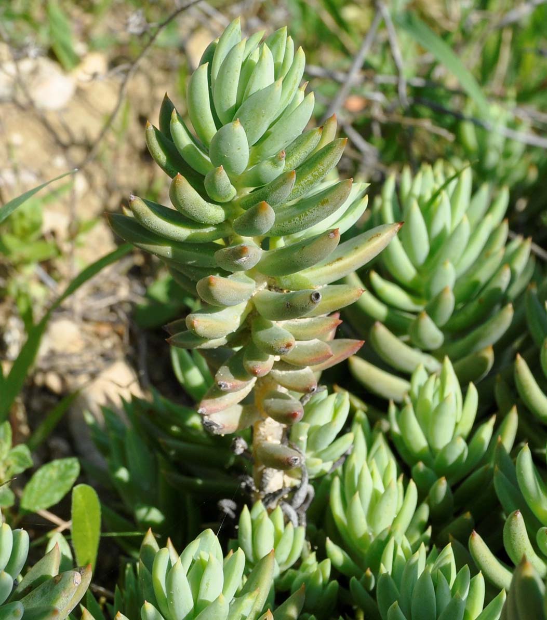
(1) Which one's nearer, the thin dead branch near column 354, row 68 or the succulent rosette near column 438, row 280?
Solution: That would be the succulent rosette.
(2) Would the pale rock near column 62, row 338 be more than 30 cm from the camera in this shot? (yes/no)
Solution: yes
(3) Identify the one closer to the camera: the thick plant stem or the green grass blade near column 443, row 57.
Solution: The thick plant stem is closer to the camera.
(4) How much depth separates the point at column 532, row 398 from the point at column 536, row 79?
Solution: Around 20.0 cm, I think.
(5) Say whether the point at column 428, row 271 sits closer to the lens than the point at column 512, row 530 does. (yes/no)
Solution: no
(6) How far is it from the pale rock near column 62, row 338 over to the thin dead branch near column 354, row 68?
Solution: Looks like 16.5 cm.
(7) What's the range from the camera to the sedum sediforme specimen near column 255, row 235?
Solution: Estimated at 29.4 cm.
